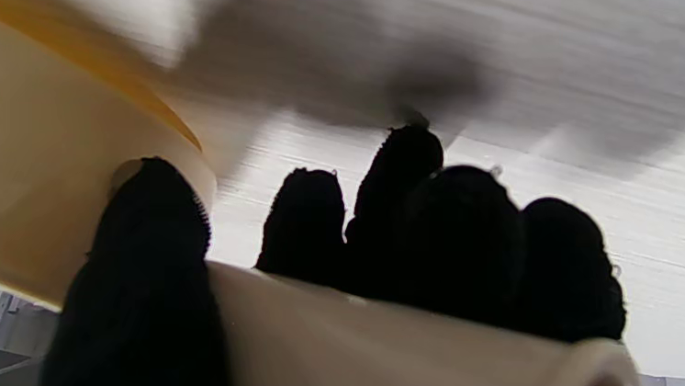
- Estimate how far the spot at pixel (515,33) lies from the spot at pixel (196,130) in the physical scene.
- about 10.8 cm
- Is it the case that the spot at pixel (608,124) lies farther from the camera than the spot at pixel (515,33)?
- yes
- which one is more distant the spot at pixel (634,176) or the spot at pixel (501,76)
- the spot at pixel (634,176)
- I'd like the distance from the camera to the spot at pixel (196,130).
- about 16.1 cm
